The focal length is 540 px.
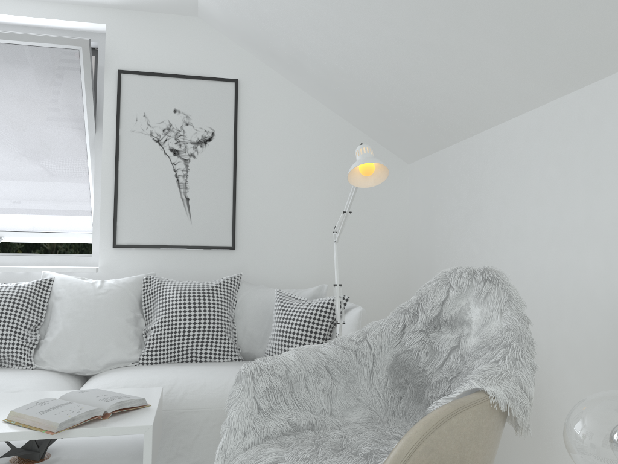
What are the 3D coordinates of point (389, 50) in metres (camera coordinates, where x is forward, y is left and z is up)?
(2.47, -0.37, 0.84)

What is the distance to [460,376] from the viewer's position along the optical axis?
1.54 m

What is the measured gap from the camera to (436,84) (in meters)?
2.50

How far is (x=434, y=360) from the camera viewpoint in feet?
5.47

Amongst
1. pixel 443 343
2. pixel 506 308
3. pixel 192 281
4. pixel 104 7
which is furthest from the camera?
pixel 104 7

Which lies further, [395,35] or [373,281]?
[373,281]

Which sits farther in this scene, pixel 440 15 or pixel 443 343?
pixel 440 15

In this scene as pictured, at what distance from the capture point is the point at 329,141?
11.4 feet

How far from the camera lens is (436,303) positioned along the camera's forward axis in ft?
5.70

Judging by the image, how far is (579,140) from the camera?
1.98 meters

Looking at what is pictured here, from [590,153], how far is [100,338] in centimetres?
227

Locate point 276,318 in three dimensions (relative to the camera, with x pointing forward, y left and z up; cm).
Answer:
(263, 16, -43)

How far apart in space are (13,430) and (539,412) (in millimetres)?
1892

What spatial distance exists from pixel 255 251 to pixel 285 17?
54.4 inches

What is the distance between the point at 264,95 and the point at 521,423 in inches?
104

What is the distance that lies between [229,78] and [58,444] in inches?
92.0

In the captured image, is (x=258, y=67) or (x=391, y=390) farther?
(x=258, y=67)

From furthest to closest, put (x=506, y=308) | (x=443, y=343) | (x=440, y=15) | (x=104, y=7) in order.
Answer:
(x=104, y=7), (x=440, y=15), (x=443, y=343), (x=506, y=308)

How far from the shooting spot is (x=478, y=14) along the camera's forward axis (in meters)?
1.93

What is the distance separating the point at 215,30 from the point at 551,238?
2.38 meters

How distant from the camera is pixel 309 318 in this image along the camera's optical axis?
2516mm

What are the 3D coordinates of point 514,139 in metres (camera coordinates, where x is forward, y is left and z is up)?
(2.39, -0.92, 0.41)

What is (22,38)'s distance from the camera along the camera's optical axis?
3.02 m
